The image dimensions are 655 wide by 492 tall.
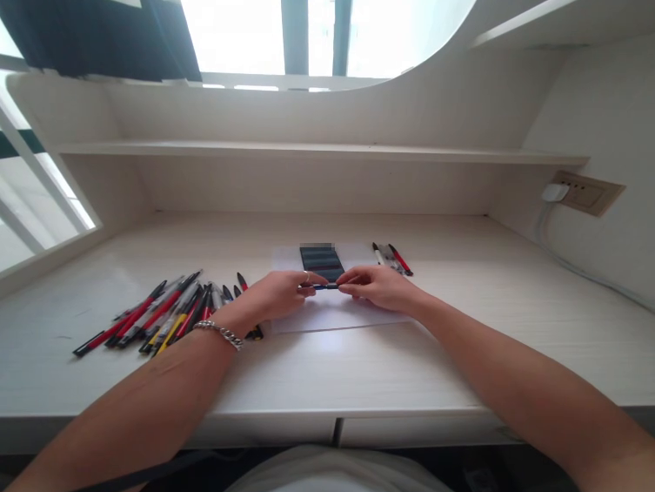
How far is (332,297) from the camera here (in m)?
0.439

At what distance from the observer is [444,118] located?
0.660 meters

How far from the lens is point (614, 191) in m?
0.504

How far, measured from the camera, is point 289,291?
0.343 m

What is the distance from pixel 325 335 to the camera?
35.5 centimetres

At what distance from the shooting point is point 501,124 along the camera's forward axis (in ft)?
2.078

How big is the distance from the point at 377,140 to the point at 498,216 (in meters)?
0.471

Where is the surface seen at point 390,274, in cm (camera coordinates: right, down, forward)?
(8.6, 5.4, 36.7)

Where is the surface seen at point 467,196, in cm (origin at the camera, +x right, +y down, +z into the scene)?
(44.4, -20.5, 87.4)

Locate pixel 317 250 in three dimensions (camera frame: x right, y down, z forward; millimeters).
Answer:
(-22, 14, 586)

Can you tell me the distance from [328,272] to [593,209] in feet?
1.761

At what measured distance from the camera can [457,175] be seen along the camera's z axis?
34.53 inches

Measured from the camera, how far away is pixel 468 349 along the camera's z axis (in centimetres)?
27.8

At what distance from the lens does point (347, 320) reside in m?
0.380
